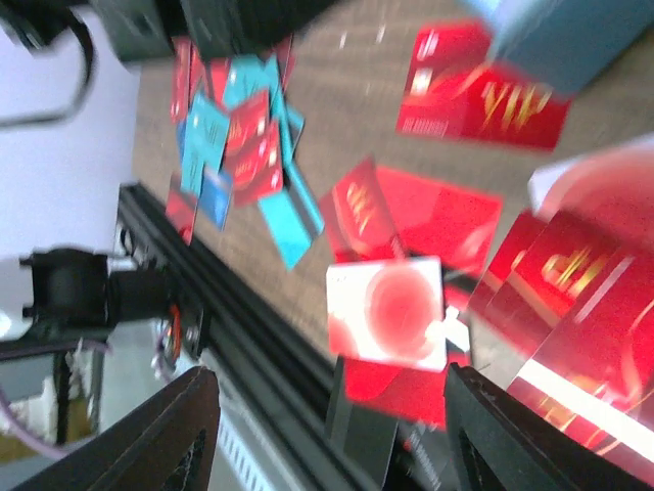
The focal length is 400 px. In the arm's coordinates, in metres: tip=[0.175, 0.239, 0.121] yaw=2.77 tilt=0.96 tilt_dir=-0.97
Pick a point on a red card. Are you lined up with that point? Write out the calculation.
Red card: at (255, 168)
Going straight down, the gripper lands at: (530, 335)
Gap right in the picture ≈ -0.212 m
Gap up in the picture ≈ 0.107 m
Picture right, in the arm's axes = (cos(yaw), sin(yaw)) = (cos(2.77), sin(2.77)) = (-0.932, 0.363)
Picture up, in the arm's axes = (-sin(yaw), cos(yaw)) = (-0.363, -0.932)
Move = gap right × picture right + gap up × picture up = -0.212 × (-0.932, 0.363) + 0.107 × (-0.363, -0.932) = (0.159, -0.177) m
Target = tip + move = (0.175, 0.239) + (0.159, -0.177) = (0.334, 0.062) m
Length of the move = √(0.159² + (-0.177)²) = 0.238 m
Lined up (within 0.02 m)? 0.238 ≥ 0.02, so no
